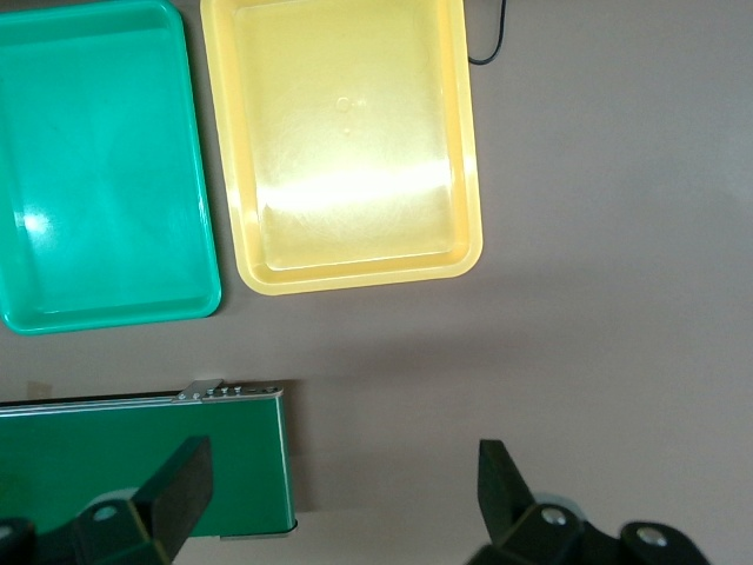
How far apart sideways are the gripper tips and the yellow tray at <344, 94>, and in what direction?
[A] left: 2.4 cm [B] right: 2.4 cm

[A] left: 2.4 cm

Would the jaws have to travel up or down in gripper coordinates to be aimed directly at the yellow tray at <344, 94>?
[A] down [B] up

[B] up

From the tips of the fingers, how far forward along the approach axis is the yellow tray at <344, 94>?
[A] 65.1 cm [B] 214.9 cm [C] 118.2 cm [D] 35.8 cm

[D] 35.8 cm

